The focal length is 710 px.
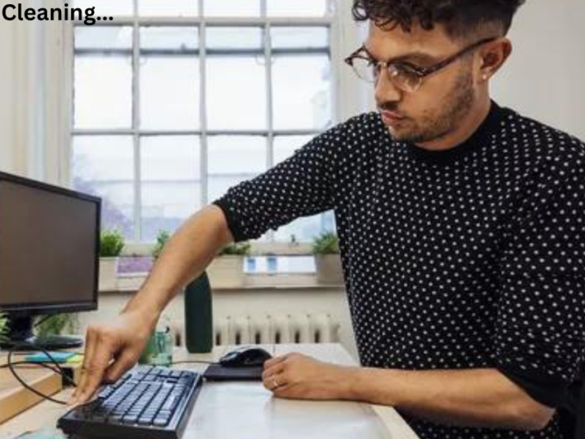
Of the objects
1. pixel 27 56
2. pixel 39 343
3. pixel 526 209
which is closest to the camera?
pixel 526 209

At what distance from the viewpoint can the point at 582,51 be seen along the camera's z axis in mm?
2381

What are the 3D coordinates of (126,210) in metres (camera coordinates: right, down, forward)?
(-0.61, -0.03, 2.62)

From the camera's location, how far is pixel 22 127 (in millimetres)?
2377

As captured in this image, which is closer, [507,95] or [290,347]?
[290,347]

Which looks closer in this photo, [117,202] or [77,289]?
[77,289]

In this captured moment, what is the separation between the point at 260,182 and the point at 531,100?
1523mm

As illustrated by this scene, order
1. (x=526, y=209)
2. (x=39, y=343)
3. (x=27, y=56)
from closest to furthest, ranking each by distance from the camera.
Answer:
(x=526, y=209)
(x=39, y=343)
(x=27, y=56)

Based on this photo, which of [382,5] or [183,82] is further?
[183,82]

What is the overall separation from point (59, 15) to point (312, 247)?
1271 mm

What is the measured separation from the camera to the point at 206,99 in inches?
105

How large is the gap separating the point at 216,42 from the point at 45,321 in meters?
1.21

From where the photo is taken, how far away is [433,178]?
1.14m

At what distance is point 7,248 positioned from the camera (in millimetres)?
1449

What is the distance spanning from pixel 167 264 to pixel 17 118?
1500mm

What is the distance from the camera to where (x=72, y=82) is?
2.63 metres

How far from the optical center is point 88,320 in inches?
93.5

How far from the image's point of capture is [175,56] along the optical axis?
8.81 feet

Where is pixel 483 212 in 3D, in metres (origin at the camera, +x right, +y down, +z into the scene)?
(0.28, -0.01, 1.06)

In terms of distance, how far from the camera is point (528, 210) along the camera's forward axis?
3.37 ft

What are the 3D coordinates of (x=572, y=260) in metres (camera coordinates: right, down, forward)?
(0.37, 0.05, 0.97)

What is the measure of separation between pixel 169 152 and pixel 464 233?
1.76 meters

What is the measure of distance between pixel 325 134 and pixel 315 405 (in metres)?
0.54
